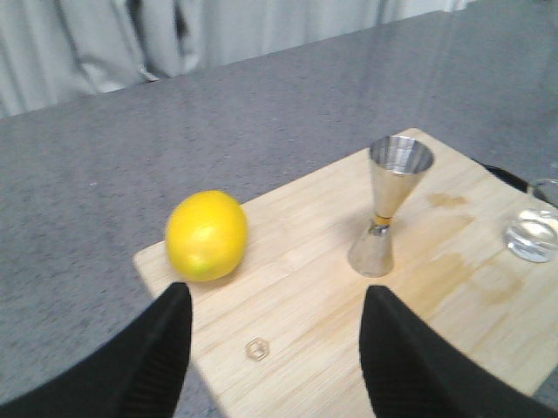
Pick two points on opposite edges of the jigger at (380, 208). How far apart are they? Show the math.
True size ~ 12.2 cm
Edges: (357, 270), (408, 136)
Apparent size = sqrt((408 - 357)**2 + (270 - 136)**2) = 143 px
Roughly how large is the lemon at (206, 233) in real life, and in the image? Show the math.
True size ~ 7.2 cm
Edges: (206, 191), (206, 280)
Apparent size = 280 - 191 = 89 px
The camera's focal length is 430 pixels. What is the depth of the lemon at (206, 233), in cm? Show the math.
Distance = focal length * true size / apparent size = 430 * 7.2 / 89 = 34.8 cm
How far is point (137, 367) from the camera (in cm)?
7.4
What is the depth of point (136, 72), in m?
0.635
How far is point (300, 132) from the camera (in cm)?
56.9
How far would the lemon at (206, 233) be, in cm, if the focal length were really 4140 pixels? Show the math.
Distance = focal length * true size / apparent size = 4140 * 7.2 / 89 = 334.9 cm
